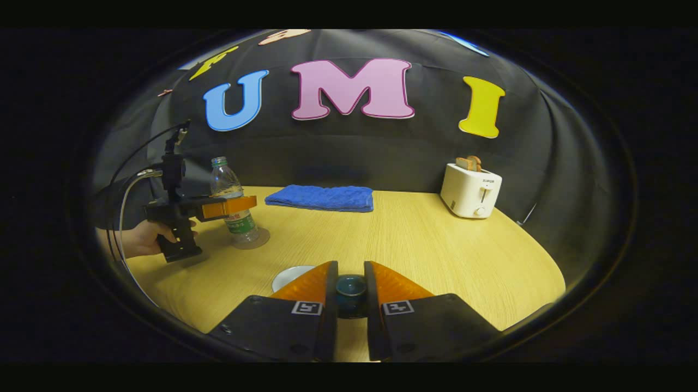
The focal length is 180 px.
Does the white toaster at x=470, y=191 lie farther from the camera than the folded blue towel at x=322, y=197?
no
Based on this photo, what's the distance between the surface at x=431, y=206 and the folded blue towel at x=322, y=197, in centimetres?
34.7 centimetres
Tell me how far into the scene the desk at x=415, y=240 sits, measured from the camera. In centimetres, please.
36.3 centimetres
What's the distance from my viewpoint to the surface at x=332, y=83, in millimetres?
399 millimetres
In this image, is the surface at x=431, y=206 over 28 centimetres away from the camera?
yes
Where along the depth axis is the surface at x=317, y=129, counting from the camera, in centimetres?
52.1 centimetres
